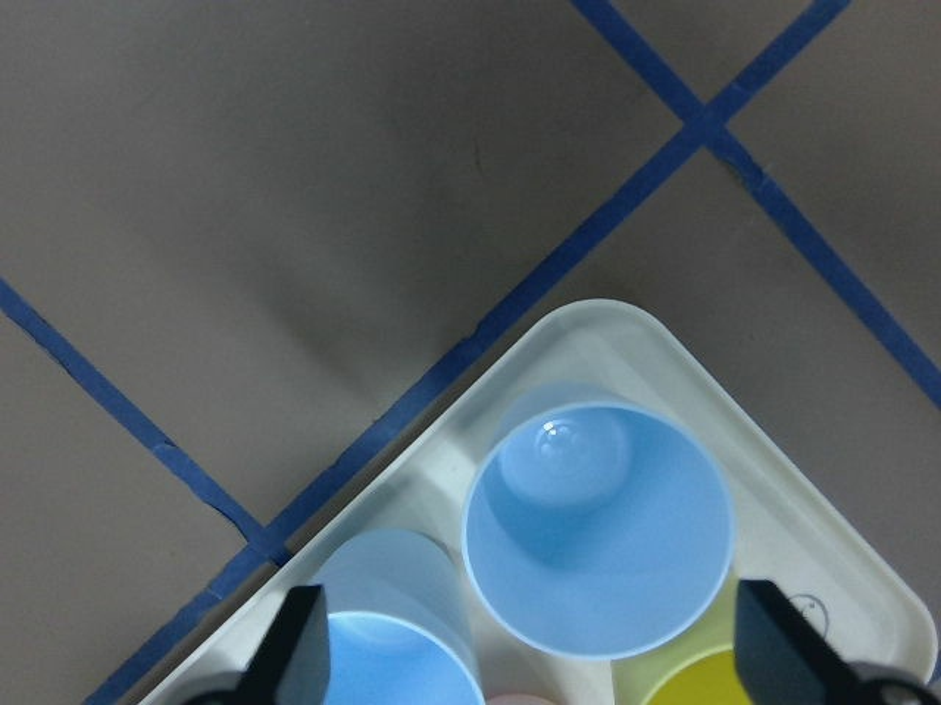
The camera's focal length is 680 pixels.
Q1. How far forward, along the gripper's axis, is the corner blue cup @ 599,536 from the tips of the jaws? Reply in plain English.
A1. Around 8.7 cm to go.

Q2. In the photo, does the corner blue cup @ 599,536 appear to the left of the hand? True or false?
A2. false

